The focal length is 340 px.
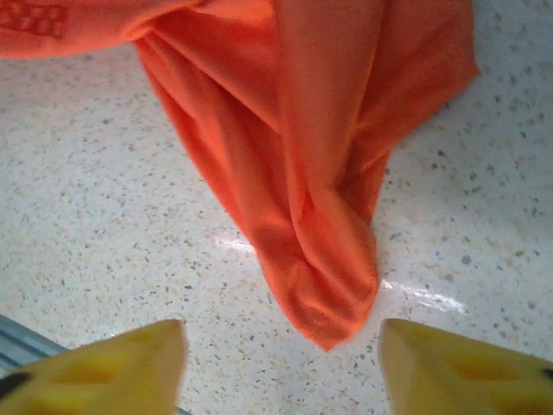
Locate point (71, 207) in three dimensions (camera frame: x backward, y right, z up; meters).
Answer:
(-0.232, -0.143, 0.003)

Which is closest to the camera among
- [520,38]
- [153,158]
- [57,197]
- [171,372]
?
[171,372]

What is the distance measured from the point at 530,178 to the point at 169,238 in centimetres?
17.6

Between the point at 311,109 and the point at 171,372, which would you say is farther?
the point at 311,109

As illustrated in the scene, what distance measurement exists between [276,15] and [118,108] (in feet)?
0.36

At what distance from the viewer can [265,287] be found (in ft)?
0.59

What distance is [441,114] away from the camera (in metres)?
0.13

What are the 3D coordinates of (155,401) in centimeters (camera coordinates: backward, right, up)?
(-7.4, -2.7, -4.2)

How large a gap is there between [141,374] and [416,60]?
129mm

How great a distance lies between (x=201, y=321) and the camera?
0.20 m

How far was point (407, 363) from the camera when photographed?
76 mm

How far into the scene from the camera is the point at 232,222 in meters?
0.18

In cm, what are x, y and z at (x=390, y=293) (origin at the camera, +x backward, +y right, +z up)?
(-15.0, 5.0, -3.7)

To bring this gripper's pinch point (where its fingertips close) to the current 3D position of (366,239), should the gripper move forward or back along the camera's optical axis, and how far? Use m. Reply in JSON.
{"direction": "forward", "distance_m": 0.050}

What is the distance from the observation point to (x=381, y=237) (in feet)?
0.48

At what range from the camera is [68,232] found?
0.787ft

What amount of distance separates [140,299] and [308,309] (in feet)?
0.40

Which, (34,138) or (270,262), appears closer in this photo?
(270,262)

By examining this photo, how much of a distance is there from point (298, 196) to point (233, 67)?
64 mm

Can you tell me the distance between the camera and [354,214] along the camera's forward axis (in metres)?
0.14

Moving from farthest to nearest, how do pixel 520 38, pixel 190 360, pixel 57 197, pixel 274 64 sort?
pixel 57 197, pixel 190 360, pixel 274 64, pixel 520 38

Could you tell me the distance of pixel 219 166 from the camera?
16.7cm

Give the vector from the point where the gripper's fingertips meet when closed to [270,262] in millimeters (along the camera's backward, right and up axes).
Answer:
(-68, -5, 10)

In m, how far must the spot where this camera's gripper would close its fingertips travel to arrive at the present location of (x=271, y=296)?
0.09

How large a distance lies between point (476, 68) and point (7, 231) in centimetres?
33.8

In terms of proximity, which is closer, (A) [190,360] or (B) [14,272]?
(A) [190,360]

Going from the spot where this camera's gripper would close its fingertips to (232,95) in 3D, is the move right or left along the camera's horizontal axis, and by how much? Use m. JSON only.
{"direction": "left", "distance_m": 0.022}
